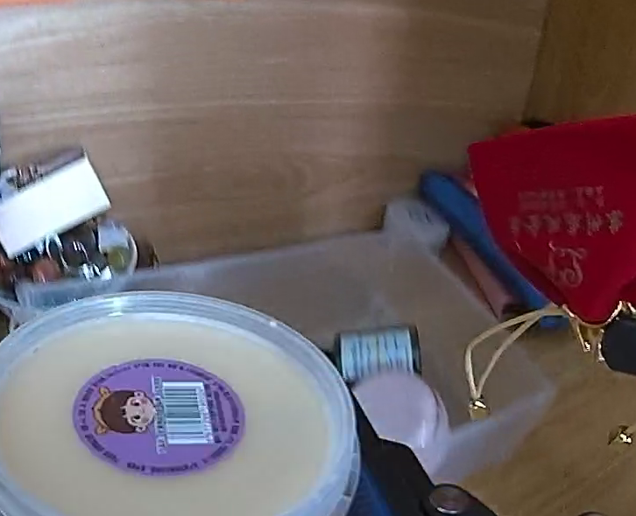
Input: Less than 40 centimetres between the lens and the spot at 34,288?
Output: yes
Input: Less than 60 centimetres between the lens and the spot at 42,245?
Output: yes
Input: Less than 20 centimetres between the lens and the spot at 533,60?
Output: no
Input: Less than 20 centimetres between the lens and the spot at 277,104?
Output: no
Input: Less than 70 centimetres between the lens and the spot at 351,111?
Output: yes
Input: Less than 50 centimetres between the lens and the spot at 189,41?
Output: yes
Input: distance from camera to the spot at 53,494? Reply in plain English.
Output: Its depth is about 6.5 centimetres.
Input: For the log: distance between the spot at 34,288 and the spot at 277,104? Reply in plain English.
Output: Looks like 23.2 centimetres.
